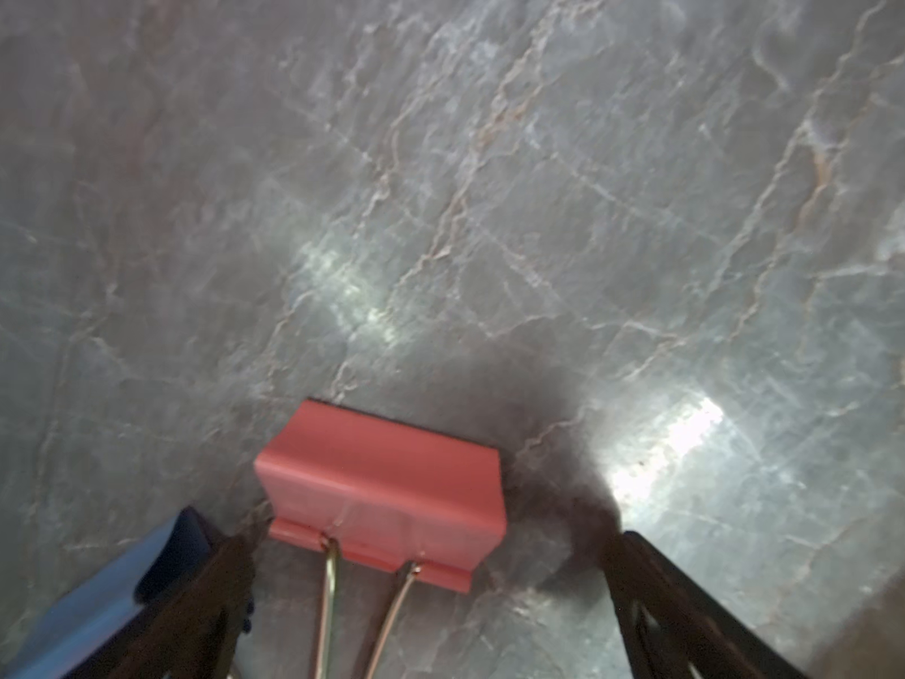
Q1. Give the two-axis move, ignoring depth, that centers the gripper on the pink clip near x=382, y=481.
A1. 1 centimeter to the left, 3 centimeters up

Q2. What's the range from the camera to the pink clip near x=382, y=481?
A2. ~8 centimeters

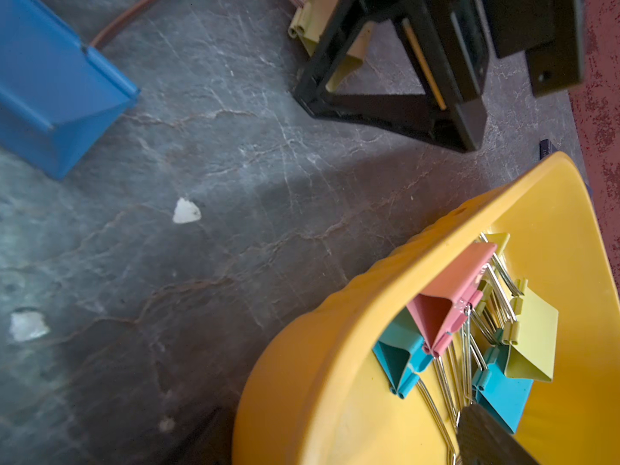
Q3. Give the two-axis move, ignoring depth, that centers the gripper on the blue clip.
A3. 7 centimeters to the left, 9 centimeters up

Q4. What's the range from the camera to the blue clip?
A4. ~6 centimeters

